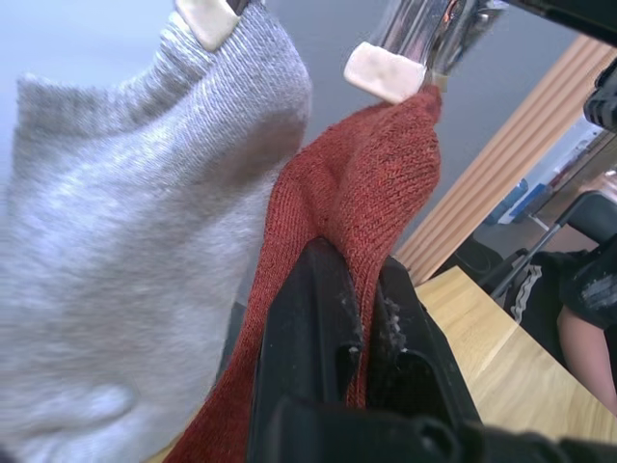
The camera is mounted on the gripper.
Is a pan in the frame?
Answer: No
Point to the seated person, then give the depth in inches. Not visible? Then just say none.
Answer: <578, 318>, 34 inches
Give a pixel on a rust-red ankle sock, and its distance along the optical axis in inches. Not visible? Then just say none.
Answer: <337, 203>, 3 inches
